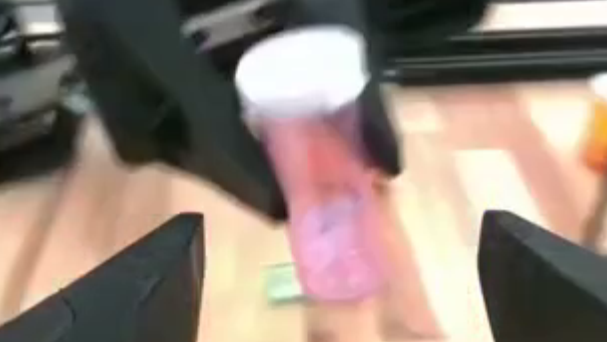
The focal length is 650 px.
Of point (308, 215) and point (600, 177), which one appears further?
point (600, 177)

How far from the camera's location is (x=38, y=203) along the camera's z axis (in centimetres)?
48.8

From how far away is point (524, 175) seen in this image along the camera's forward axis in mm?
508

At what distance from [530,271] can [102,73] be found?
0.125 metres

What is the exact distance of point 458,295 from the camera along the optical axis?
1.359ft

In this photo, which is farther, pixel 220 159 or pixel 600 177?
pixel 600 177

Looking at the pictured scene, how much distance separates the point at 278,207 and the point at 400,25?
0.103m

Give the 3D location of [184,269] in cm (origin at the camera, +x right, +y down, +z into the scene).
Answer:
(-1.6, 1.3, 8.9)

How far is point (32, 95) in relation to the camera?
46.3 cm

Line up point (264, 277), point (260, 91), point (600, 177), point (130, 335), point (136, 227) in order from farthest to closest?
point (600, 177) > point (136, 227) > point (264, 277) > point (260, 91) > point (130, 335)

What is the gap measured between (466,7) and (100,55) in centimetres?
12.4

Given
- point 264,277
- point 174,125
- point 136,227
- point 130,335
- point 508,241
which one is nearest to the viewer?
point 130,335

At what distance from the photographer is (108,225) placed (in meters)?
0.467

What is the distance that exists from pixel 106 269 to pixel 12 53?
435 millimetres

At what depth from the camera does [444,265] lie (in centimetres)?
43.4

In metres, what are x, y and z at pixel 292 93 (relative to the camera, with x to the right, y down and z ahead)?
(-0.002, -0.015, 0.123)

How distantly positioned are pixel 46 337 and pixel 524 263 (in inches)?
2.41

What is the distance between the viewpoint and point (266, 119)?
12.7cm

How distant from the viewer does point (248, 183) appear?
5.52 inches

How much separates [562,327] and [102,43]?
130 millimetres

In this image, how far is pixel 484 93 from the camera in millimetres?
607

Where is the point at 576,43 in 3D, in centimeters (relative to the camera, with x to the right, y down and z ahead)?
(27.4, -12.9, 65.3)

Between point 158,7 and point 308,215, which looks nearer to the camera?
point 308,215
